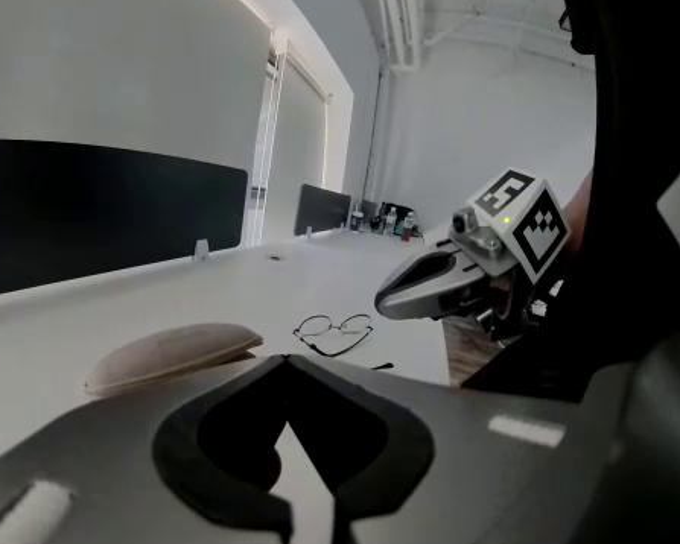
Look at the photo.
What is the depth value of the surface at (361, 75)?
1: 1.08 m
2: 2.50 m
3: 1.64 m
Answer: 3: 1.64 m
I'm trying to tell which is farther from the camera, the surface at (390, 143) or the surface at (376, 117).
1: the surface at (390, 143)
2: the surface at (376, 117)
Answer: 1: the surface at (390, 143)
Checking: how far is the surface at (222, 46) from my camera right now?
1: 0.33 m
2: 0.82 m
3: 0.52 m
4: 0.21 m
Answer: 3: 0.52 m
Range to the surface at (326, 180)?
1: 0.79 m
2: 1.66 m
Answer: 2: 1.66 m
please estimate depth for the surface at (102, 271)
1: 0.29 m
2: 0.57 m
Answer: 1: 0.29 m
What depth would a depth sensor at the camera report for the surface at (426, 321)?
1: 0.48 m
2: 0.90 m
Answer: 1: 0.48 m
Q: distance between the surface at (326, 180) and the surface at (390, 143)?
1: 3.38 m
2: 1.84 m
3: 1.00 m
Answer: 2: 1.84 m
